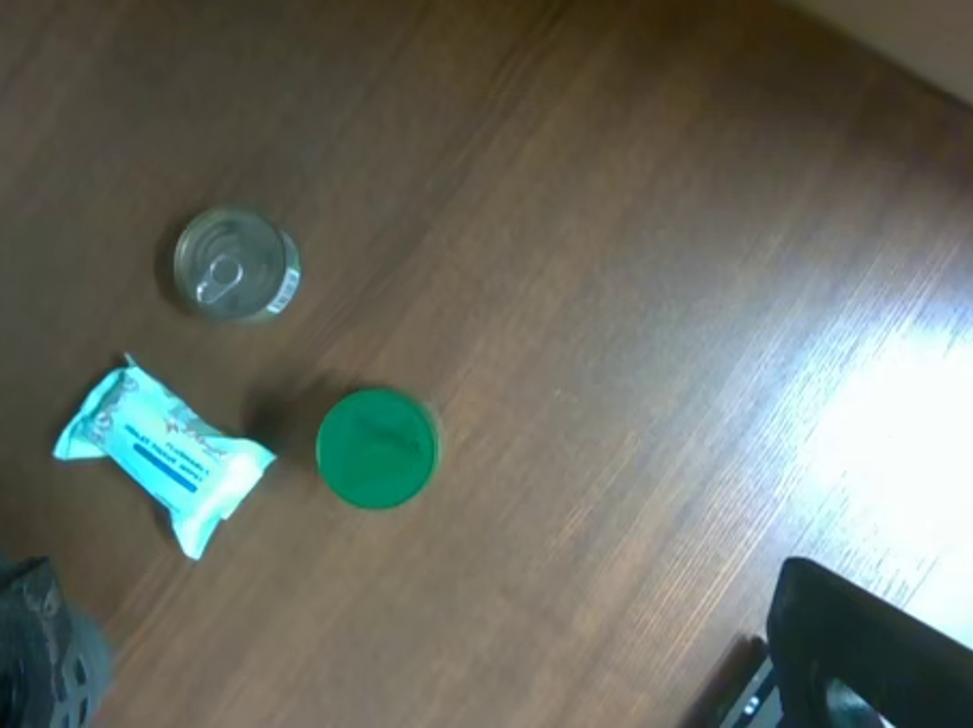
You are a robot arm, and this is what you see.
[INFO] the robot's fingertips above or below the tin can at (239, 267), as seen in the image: Below.
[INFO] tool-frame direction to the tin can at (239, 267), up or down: Down.
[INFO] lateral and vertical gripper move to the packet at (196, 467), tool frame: Left by 14 centimeters, down by 18 centimeters.
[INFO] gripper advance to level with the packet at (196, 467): 29 centimeters.
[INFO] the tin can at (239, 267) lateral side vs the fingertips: Left.
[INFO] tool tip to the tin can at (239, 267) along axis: 35 centimeters.
